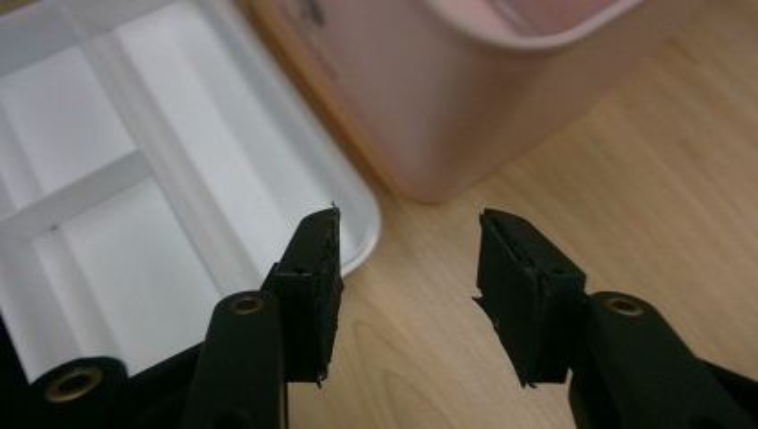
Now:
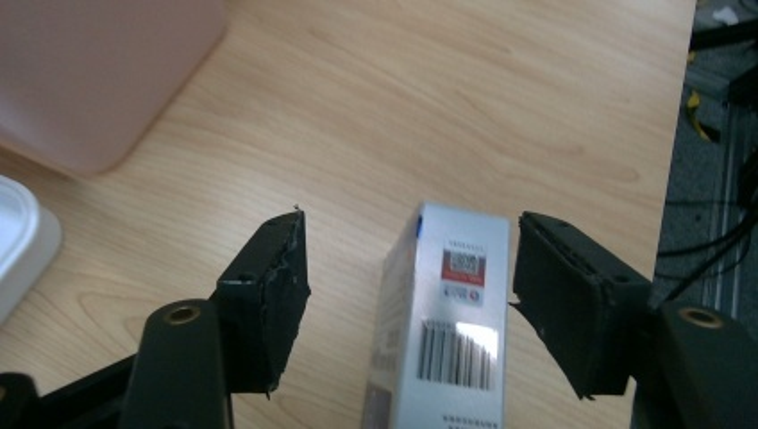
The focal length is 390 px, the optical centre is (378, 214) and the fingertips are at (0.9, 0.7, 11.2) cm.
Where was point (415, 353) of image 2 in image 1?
out of view
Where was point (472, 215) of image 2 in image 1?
out of view
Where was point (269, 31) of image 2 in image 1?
[634, 122]
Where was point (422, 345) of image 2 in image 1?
out of view
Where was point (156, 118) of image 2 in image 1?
[492, 172]
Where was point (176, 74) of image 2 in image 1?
[534, 134]
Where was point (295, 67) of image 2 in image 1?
[647, 174]
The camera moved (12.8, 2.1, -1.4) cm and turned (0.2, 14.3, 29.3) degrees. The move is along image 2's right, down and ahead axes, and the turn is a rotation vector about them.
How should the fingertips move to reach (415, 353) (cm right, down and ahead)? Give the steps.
Same point in image 1: out of view, so can't triangulate
Estimated depth ≈ 12.8 cm
Right of the camera = (x - centre x) · depth / focal length = (415 - 378) · 12.8 / 390 = 1.2 cm
Down from the camera = (y - centre y) · depth / focal length = (353 - 214) · 12.8 / 390 = 4.6 cm
From the fingertips = (right, down, depth) - fingertips = (1.2, 4.6, 12.8) - (0.9, 0.7, 11.2) = (0.3, 3.9, 1.6) cm
Would the fingertips close on that exact spot? no
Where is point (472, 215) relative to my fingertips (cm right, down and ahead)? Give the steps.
Same point in image 1: out of view, so can't triangulate
Estimated depth ≈ 14.7 cm
Right of the camera = (x - centre x) · depth / focal length = (472 - 378) · 14.7 / 390 = 3.5 cm
Down from the camera = (y - centre y) · depth / focal length = (215 - 214) · 14.7 / 390 = 0.0 cm
From the fingertips = (right, down, depth) - fingertips = (3.5, 0.0, 14.7) - (0.9, 0.7, 11.2) = (2.6, -0.7, 3.5) cm
Would the fingertips close on that exact spot? no
